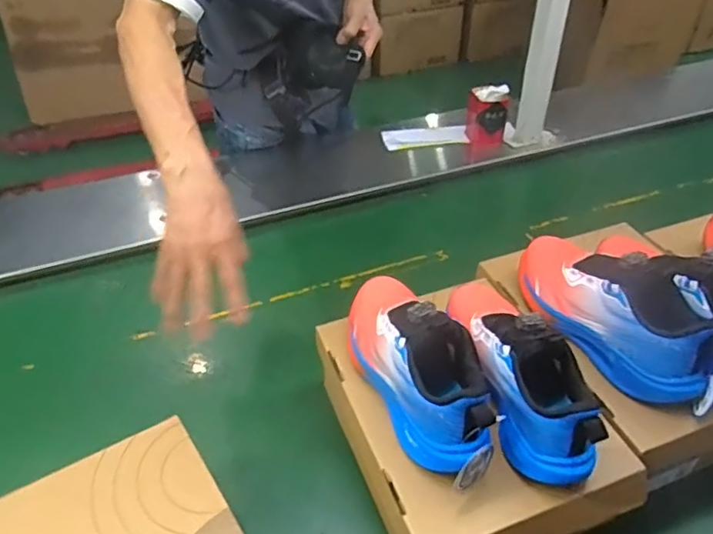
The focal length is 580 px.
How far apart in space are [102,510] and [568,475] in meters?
0.42

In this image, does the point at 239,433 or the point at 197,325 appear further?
the point at 239,433

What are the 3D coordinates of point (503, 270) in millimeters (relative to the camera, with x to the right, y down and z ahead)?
(193, 5, 753)

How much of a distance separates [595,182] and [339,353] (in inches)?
31.75

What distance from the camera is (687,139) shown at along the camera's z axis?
129.9 cm

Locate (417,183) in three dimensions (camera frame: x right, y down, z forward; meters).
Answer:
(0.124, -0.169, 1.166)

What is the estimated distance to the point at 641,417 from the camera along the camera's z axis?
0.61 m

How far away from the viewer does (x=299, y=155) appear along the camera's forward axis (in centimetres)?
125.8

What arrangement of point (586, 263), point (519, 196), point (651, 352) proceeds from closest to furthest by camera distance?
point (651, 352) → point (586, 263) → point (519, 196)

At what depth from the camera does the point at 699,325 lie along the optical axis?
22.06 inches

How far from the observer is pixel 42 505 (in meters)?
0.52

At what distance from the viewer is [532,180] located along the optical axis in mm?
1238

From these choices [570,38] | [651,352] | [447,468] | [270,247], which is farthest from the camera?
[570,38]

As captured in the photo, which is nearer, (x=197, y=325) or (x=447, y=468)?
(x=447, y=468)

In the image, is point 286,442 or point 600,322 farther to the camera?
point 286,442

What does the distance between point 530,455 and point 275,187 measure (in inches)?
33.64

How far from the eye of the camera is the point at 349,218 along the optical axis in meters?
1.11

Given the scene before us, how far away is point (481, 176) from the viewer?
4.012 feet

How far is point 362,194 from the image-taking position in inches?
44.20

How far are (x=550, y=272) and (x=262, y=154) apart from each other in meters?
0.73

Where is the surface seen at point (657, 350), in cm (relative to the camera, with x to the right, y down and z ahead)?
(29.9, 8.3, 57.2)

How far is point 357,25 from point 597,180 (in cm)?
59.7

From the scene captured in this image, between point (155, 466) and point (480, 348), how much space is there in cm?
34.2
